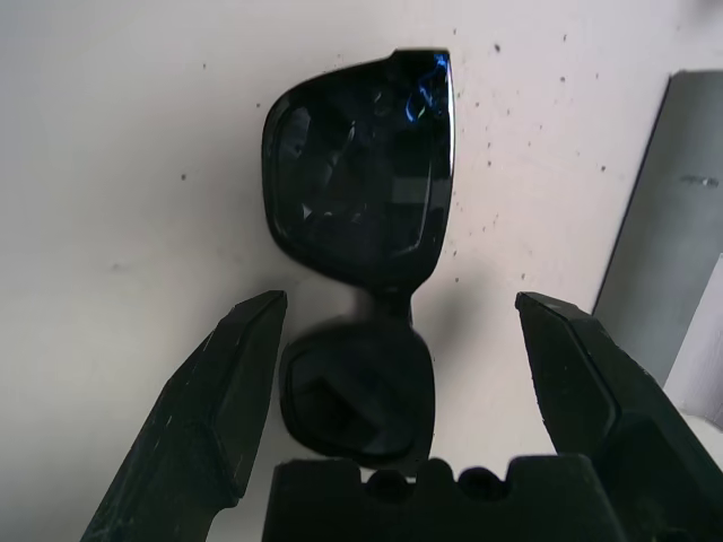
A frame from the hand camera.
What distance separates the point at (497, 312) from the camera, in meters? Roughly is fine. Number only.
0.17
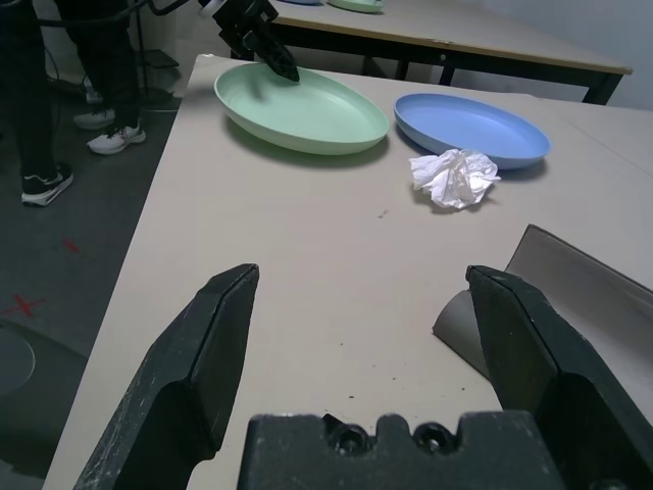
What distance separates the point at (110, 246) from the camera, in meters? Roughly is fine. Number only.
1.25
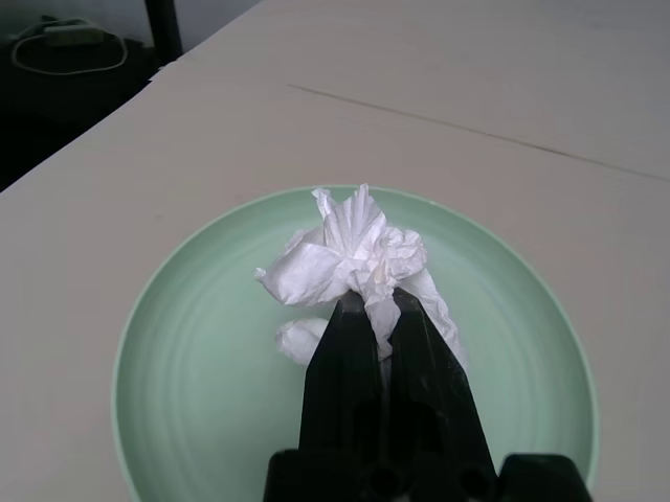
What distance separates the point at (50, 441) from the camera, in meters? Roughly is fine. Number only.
0.17
